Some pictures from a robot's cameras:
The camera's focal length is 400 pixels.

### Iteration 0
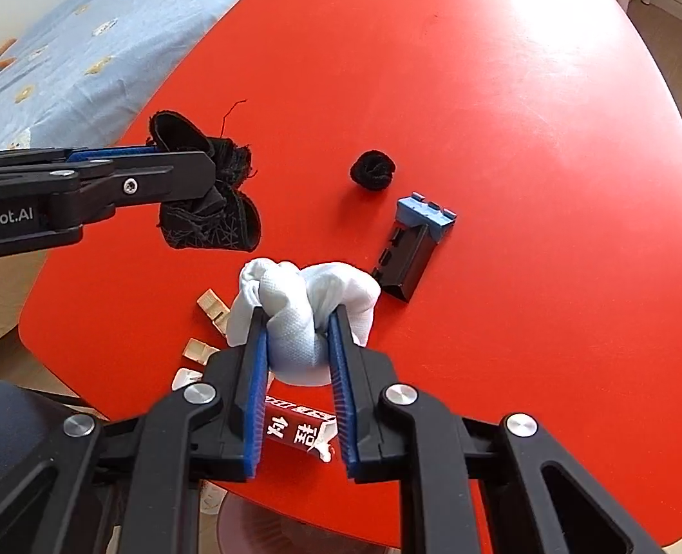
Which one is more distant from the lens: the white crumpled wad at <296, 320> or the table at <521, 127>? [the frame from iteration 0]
the table
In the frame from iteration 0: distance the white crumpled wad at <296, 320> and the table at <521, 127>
around 23.7 centimetres

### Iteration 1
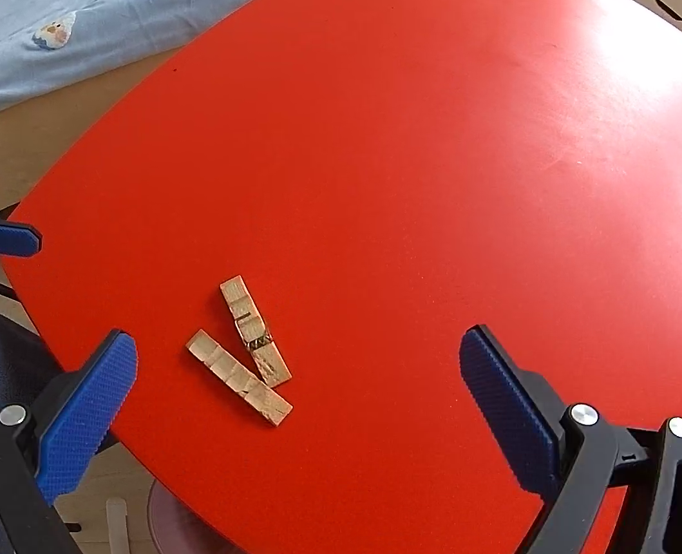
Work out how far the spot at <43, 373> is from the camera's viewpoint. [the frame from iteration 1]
around 24.9 centimetres
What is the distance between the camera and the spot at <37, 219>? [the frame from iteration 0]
around 7.7 centimetres
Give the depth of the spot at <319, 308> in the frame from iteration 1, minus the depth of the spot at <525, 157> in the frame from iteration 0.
-4.8 centimetres
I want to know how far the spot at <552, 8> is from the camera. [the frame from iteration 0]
around 32.0 centimetres
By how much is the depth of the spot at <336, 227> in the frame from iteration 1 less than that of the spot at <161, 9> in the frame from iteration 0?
47.5 centimetres
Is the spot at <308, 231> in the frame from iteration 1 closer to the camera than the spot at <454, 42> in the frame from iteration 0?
yes
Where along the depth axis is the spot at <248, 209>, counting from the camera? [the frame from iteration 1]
around 21.8 centimetres
